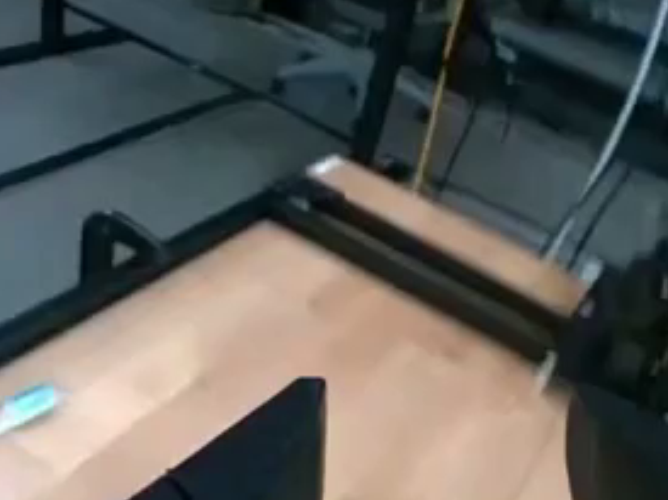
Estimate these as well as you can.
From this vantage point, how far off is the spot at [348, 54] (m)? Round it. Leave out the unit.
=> 3.5
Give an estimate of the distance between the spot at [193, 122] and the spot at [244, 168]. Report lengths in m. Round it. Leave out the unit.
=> 0.3
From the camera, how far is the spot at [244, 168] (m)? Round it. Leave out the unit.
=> 2.7
